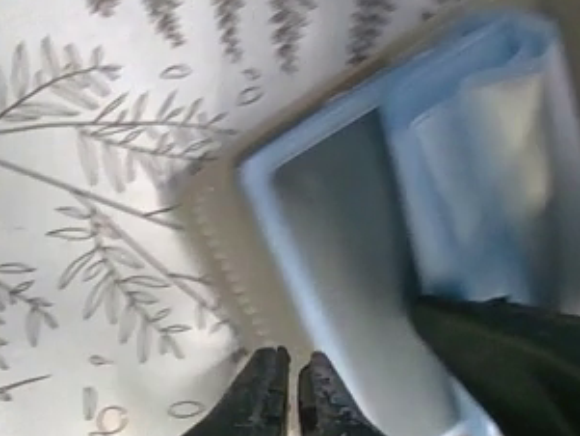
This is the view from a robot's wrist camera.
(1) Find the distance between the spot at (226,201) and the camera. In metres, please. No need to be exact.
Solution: Approximately 0.17 m
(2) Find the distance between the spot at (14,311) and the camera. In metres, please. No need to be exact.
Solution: Approximately 0.16 m
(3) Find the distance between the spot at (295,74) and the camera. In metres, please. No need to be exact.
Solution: Approximately 0.18 m
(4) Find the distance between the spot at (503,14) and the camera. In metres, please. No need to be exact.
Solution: Approximately 0.19 m
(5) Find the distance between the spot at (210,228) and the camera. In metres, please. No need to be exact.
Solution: Approximately 0.17 m
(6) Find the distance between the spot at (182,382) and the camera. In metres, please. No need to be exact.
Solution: Approximately 0.18 m
